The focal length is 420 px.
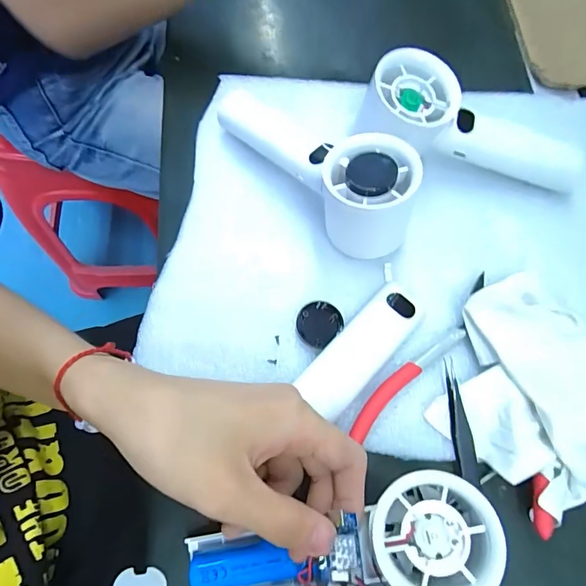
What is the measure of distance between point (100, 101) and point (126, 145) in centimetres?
5.8

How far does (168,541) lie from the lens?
9.14 inches

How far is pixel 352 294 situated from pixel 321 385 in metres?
0.065

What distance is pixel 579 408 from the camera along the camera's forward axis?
231mm

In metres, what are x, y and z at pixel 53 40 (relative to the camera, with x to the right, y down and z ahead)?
(-0.189, -0.198, 0.341)

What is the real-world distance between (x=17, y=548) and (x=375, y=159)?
344 mm

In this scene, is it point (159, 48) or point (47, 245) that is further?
point (47, 245)

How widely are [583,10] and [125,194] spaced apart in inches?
25.95

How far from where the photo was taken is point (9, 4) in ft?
1.053

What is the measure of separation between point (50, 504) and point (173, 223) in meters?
0.236

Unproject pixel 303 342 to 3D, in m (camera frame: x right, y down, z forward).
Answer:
(0.007, 0.033, 0.267)

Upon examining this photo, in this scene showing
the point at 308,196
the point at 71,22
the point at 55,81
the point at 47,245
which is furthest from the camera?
the point at 47,245

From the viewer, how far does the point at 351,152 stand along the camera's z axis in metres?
0.256

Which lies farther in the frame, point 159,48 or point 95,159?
point 159,48

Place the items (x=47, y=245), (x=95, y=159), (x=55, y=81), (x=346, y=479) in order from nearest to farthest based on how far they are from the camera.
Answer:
1. (x=346, y=479)
2. (x=55, y=81)
3. (x=95, y=159)
4. (x=47, y=245)

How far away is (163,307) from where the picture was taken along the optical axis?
0.276m

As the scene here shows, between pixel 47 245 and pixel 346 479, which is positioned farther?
pixel 47 245

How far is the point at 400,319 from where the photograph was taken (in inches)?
10.19

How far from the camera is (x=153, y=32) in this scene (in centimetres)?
60.4

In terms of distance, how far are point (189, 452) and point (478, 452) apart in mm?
170

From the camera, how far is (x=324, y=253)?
11.29 inches

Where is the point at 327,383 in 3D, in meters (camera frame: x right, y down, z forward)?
(0.021, 0.055, 0.247)

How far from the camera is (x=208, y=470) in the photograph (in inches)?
6.84
